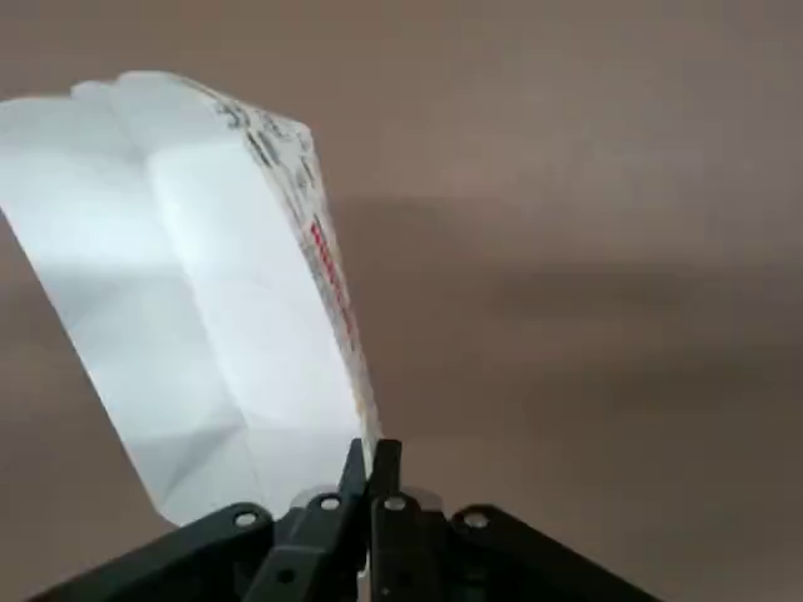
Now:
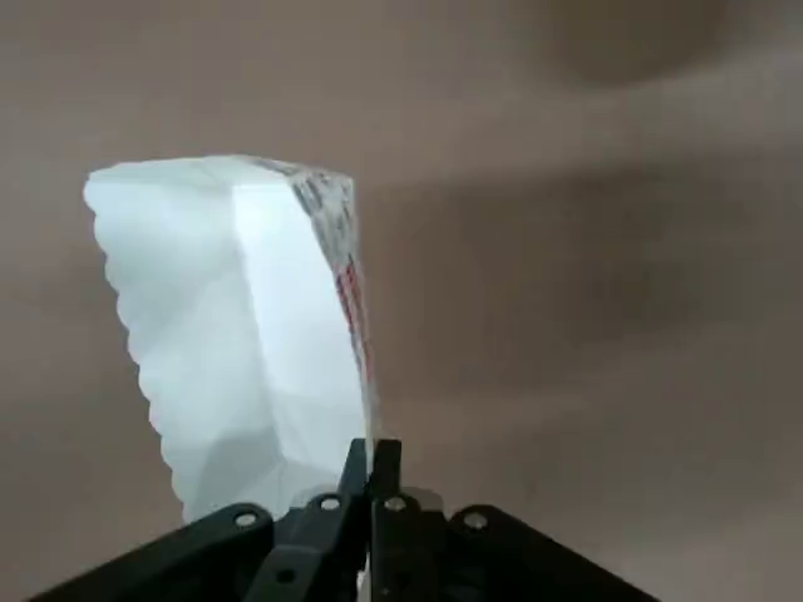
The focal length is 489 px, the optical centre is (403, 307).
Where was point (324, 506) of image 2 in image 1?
on the gripper
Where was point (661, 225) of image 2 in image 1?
[523, 294]
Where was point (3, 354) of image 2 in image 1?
out of view
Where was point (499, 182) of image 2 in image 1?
[368, 233]
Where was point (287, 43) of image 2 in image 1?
[163, 66]
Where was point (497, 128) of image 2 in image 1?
[370, 180]
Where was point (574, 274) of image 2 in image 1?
[436, 332]
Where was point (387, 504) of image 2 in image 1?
on the gripper
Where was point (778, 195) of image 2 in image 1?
[629, 279]
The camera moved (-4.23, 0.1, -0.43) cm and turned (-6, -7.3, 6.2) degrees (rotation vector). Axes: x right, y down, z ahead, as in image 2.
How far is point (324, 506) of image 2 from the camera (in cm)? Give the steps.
Match in image 1: it moves with the camera, so can't triangulate
Depth by eye ≈ 10.9 cm
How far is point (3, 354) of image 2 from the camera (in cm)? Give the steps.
Match in image 1: out of view, so can't triangulate
Depth by eye ≈ 27.8 cm
